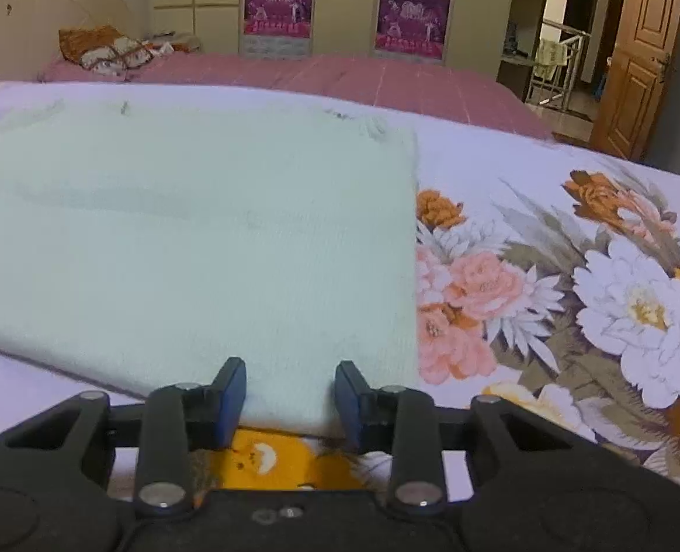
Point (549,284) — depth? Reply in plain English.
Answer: Estimated at 24 centimetres.
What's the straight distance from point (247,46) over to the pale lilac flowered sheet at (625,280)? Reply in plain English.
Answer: About 254 centimetres.
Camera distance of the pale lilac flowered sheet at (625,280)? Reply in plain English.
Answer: Its depth is about 26 centimetres.
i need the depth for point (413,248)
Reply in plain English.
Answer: The depth is 23 centimetres.
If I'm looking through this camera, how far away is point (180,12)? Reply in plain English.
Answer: It's roughly 212 centimetres from the lens.
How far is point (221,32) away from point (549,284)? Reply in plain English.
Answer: Just about 257 centimetres.
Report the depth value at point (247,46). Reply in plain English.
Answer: The camera is 228 centimetres from point (247,46).
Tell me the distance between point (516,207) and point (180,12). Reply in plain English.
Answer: Around 260 centimetres, point to point.
